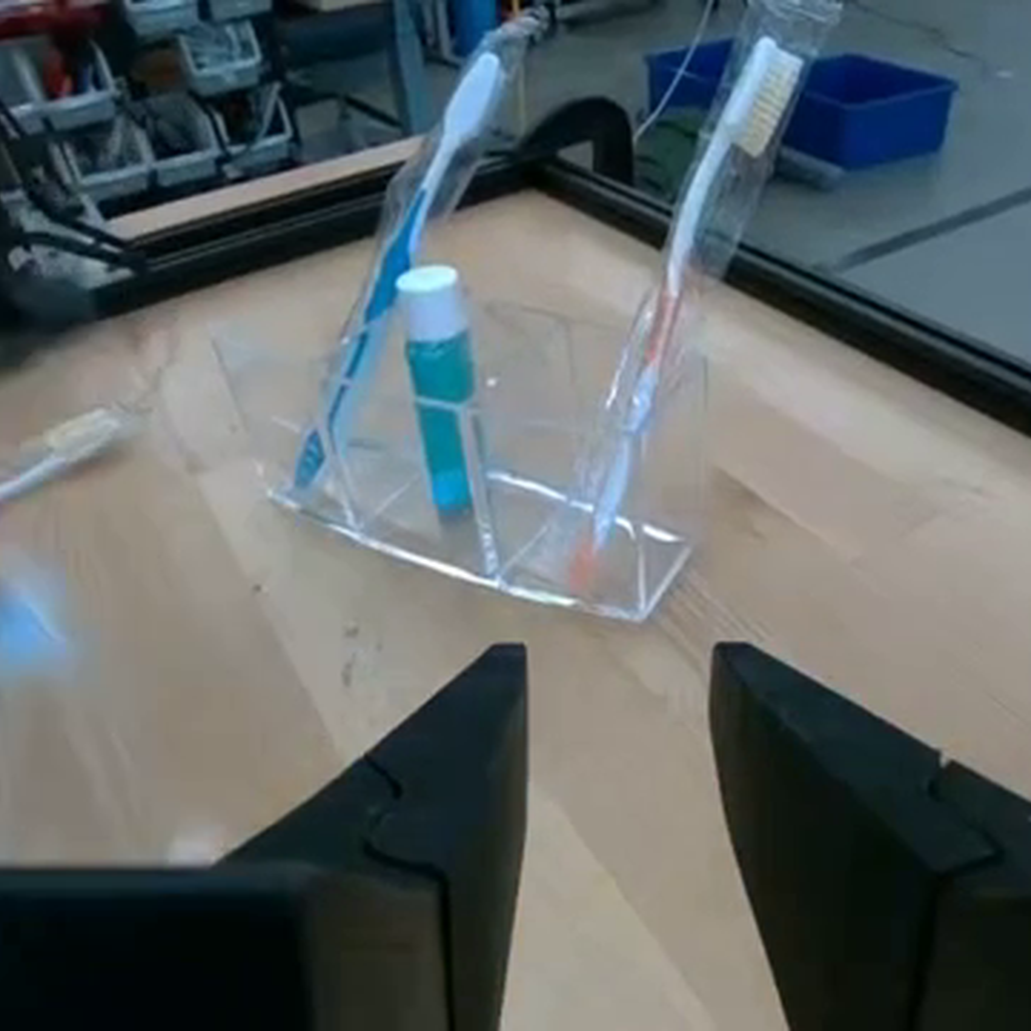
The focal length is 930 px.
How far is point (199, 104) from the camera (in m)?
2.106
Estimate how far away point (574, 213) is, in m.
0.635
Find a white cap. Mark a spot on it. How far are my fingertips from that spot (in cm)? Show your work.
Where the fingertips would meet: at (619, 679), depth ≈ 10.9 cm
White cap: at (425, 284), depth ≈ 32.4 cm
Forward = object depth − fingertip depth = 32.4 − 10.9 = 21.5 cm
Right of the fingertips ≈ -4.7 cm
Down from the fingertips ≈ -10.1 cm
Distance = √(forward² + right² + down²) = √(21.5² + (-4.7)² + (-10.1)²) = 24.2 cm
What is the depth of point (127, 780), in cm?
28.9
